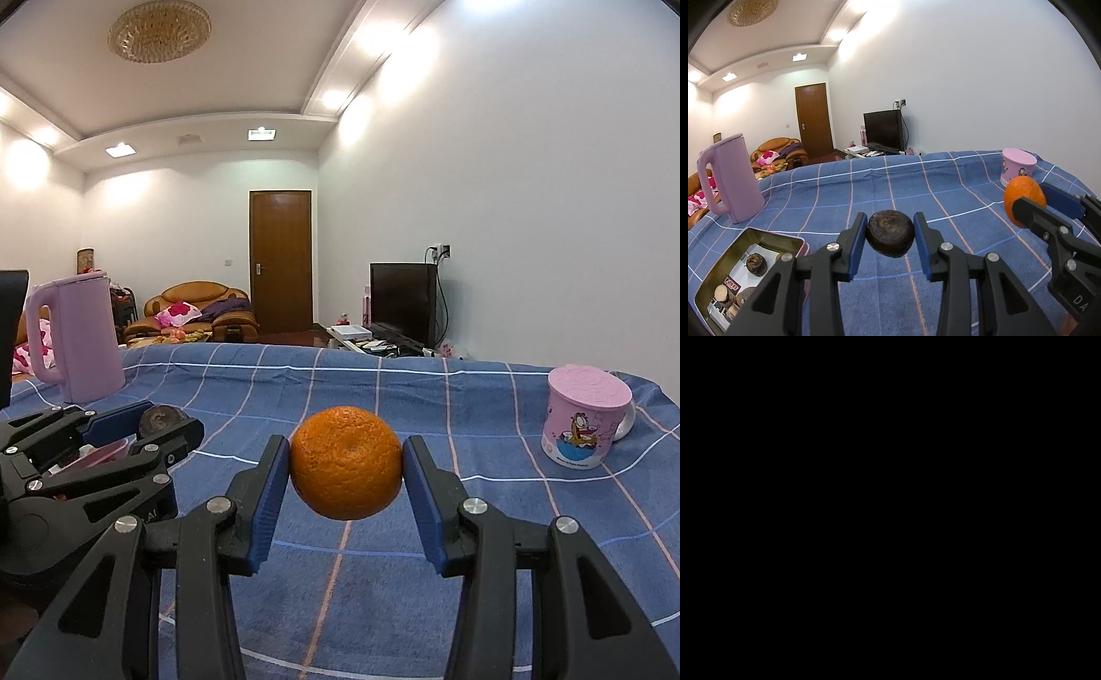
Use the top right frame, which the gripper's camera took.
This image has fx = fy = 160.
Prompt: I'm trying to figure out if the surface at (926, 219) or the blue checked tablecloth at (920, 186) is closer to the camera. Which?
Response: the surface at (926, 219)

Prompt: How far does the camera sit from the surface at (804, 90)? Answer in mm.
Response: 3332 millimeters

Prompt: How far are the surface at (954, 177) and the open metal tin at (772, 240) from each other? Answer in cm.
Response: 41 centimeters

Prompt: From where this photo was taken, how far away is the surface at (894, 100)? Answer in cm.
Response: 171 centimeters

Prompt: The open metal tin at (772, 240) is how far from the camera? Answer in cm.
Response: 18 centimeters

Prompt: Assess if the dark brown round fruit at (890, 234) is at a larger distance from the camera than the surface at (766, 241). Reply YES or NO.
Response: NO

